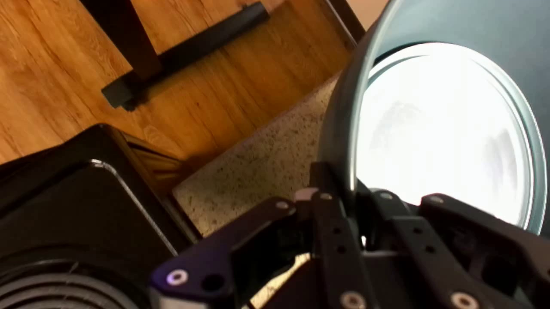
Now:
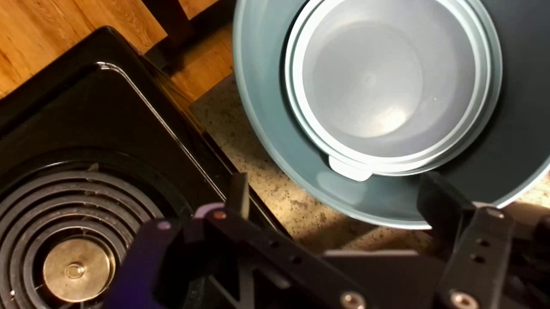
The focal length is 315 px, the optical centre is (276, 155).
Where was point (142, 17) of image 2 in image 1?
[106, 46]
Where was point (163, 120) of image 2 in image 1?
[151, 218]
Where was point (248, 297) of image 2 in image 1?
on the gripper
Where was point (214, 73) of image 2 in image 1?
[179, 107]
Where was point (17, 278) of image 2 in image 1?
out of view
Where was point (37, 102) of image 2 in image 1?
[17, 199]
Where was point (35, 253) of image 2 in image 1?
out of view
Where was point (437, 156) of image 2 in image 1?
hidden
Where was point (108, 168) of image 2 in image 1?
[90, 268]
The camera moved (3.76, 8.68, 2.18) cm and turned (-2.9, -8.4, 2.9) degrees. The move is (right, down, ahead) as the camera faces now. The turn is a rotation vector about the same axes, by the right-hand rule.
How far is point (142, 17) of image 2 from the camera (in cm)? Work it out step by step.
In image 1: (106, 46)
Lens distortion: small
With the camera's turn undone = (106, 46) rotated by (2.9, 8.4, -2.9) degrees = (154, 43)
Parallax in y = 43 - 17 = 26 px
Pixels from centre = 43 - 155 = -112 px
Depth = (focal length × move down - pixels from centre × move ahead) / parallax = (315 × 8.68 - (-112) × 2.18) / 26 = (2734.2 - (-244.16)) / 26 = 2978.36 / 26 = 114.6 cm
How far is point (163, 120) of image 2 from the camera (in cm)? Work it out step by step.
In image 1: (151, 218)
Lens distortion: small
With the camera's turn undone = (151, 218) rotated by (2.9, 8.4, -2.9) degrees = (205, 204)
Parallax in y = 204 - 120 = 84 px
Pixels from centre = 204 - 155 = 49 px
Depth = (focal length × move down - pixels from centre × move ahead) / parallax = (315 × 8.68 - 49 × 2.18) / 84 = (2734.2 - 106.82) / 84 = 2627.38 / 84 = 31.3 cm
